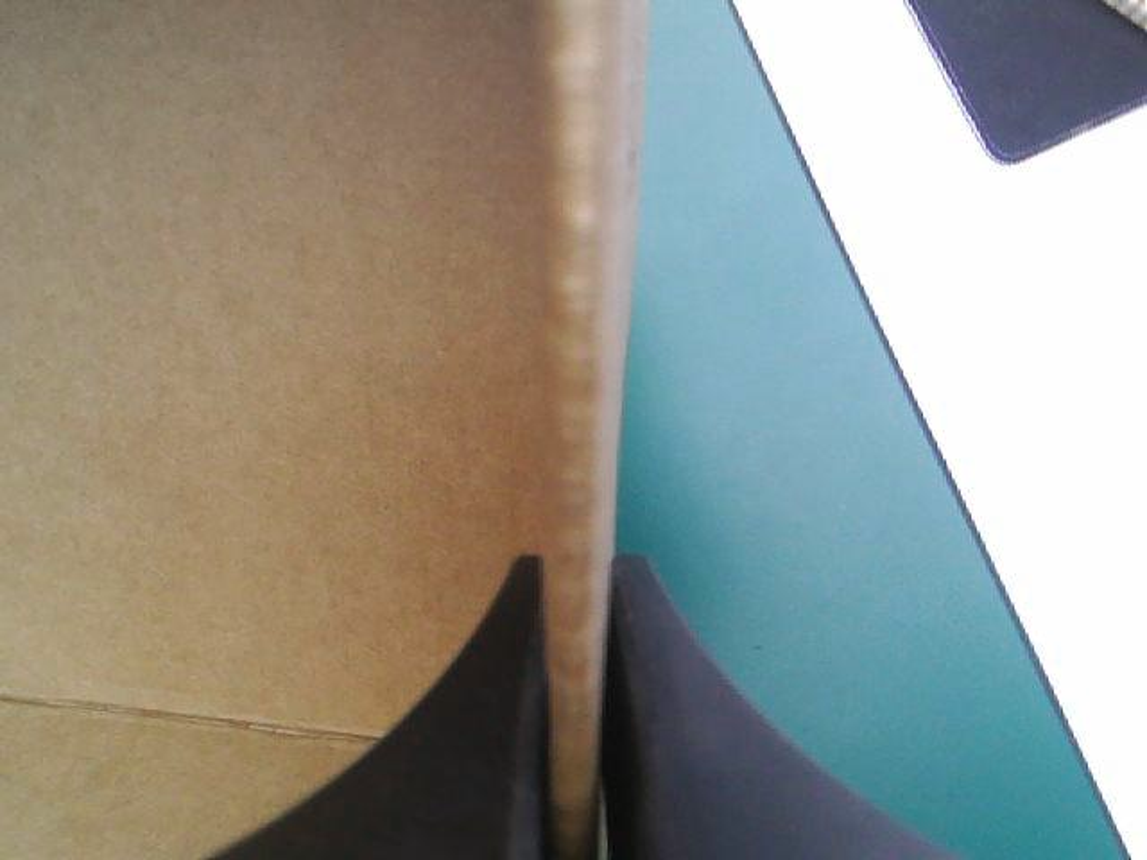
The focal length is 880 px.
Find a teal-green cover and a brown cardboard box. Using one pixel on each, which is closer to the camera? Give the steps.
Teal-green cover: pixel (791, 502), depth ≈ 29.1 cm
Brown cardboard box: pixel (316, 237), depth ≈ 17.0 cm
Comparison: 17.0 < 29.1
Closer: brown cardboard box
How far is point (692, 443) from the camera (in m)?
0.295
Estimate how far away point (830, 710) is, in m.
0.284
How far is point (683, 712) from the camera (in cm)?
8.2
